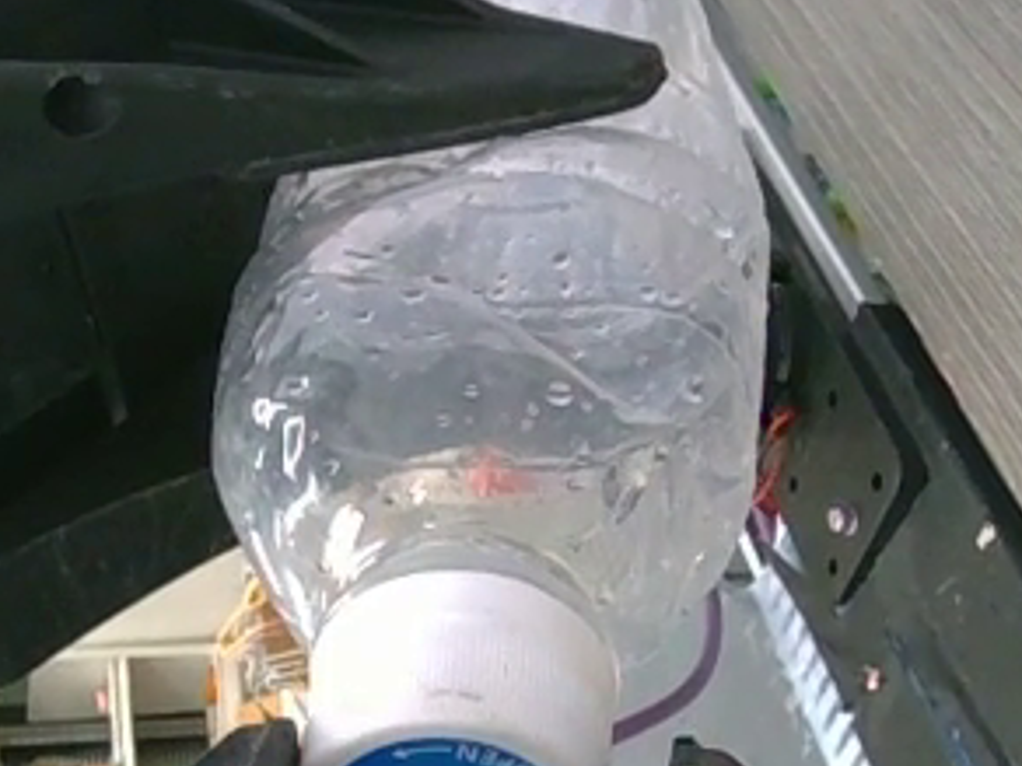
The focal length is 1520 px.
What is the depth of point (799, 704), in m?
0.551
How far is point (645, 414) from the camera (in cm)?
17.5
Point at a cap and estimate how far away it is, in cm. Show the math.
Location: (463, 666)
Edges: (304, 732), (611, 763)
Apparent size = √((611 - 304)² + (763 - 732)²) = 309 px
Physical size ≈ 2.9 cm
Distance from the camera = focal length × physical size / apparent size = 1520 × 2.9 / 309 = 14.3 cm
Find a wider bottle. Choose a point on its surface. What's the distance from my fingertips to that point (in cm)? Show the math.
Where the fingertips would meet: pixel (477, 757), depth ≈ 14.9 cm
Wider bottle: pixel (484, 424), depth ≈ 17.1 cm
Ahead = object depth - fingertip depth = 17.1 - 14.9 = 2.2 cm
Right of the fingertips ≈ 0.0 cm
Down from the fingertips ≈ -3.5 cm
Distance = √(ahead² + right² + down²) = √(2.2² + 0.0² + (-3.5)²) = 4.1 cm
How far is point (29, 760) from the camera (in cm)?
421.6
